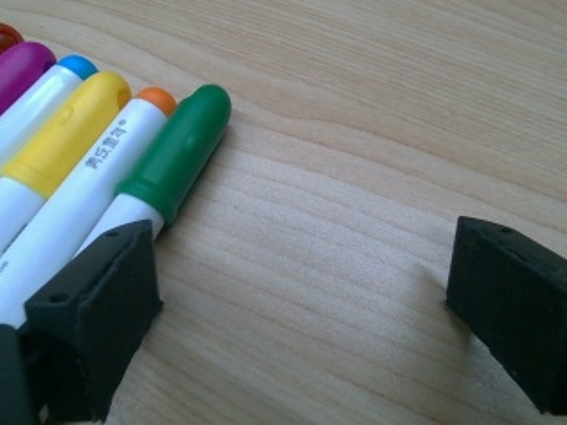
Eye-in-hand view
So how far away from us is the point at x=289, y=94 in this picture, in cm? Round it. Format: JSON
=> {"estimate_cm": 14}
quick check: the point at x=110, y=342 or the point at x=266, y=128 closer to cam? Format: JSON
=> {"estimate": "point at x=110, y=342"}
Distance, the point at x=351, y=332 to the point at x=404, y=190, in cm? Round it. Format: JSON
=> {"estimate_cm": 5}
camera distance: the point at x=404, y=190 less than the point at x=351, y=332? Format: JSON
=> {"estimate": false}
Depth check: is the point at x=133, y=300 in front of the point at x=181, y=388 from the camera's point of view? Format: JSON
=> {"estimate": true}
Estimate the real-world distance between the point at x=266, y=128 and the point at x=133, y=300. (in cm) Round it. Format: JSON
=> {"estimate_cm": 8}
